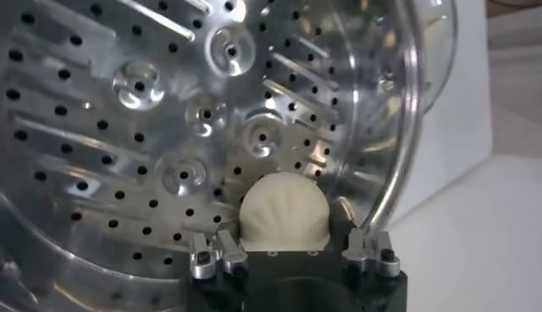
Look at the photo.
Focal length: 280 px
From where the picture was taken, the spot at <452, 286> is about 41.6 centimeters away.
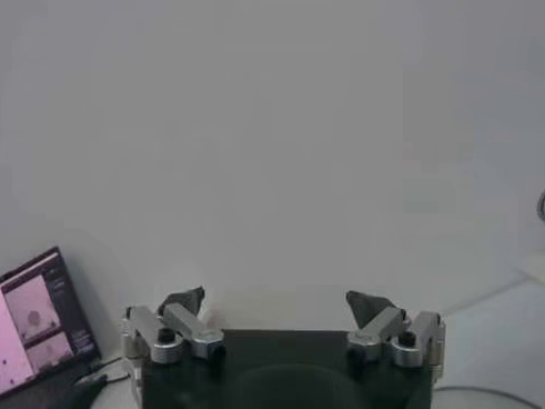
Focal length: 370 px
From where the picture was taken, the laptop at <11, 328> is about 78.5 centimeters away.
